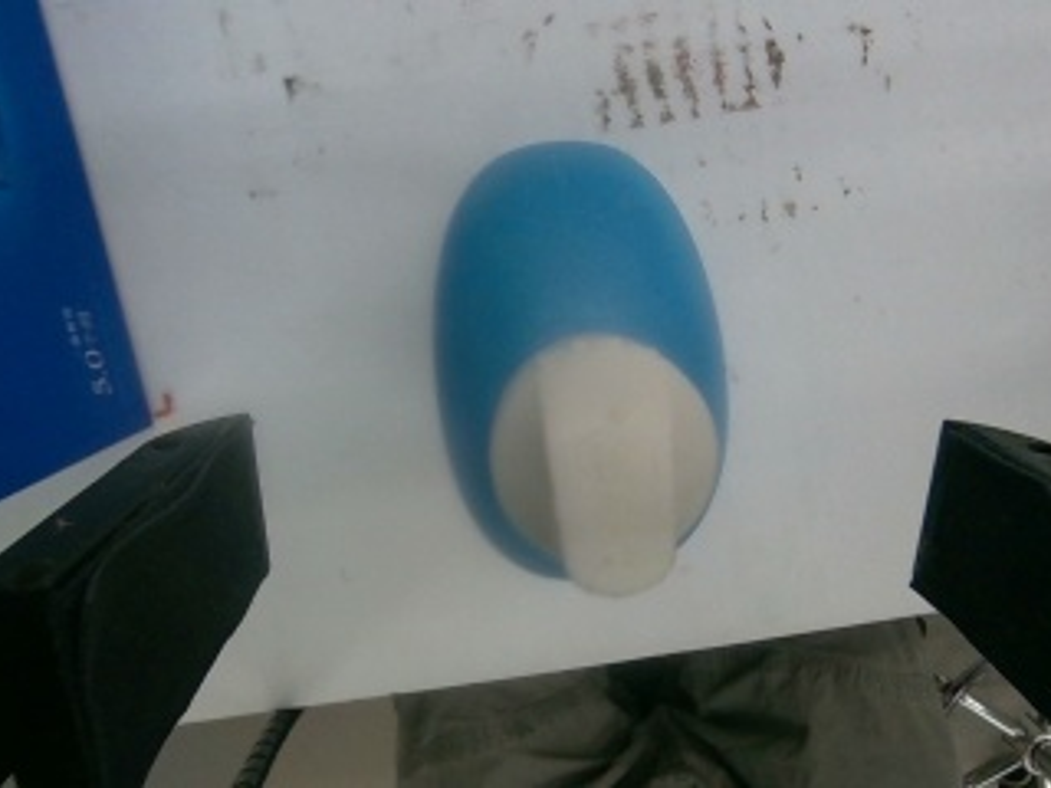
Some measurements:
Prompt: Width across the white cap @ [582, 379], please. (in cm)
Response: 3.2 cm

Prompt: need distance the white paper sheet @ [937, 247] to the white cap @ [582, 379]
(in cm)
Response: 25.2 cm

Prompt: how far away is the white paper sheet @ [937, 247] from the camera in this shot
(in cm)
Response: 28.5 cm

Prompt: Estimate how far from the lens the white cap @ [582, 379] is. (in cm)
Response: 9.9 cm

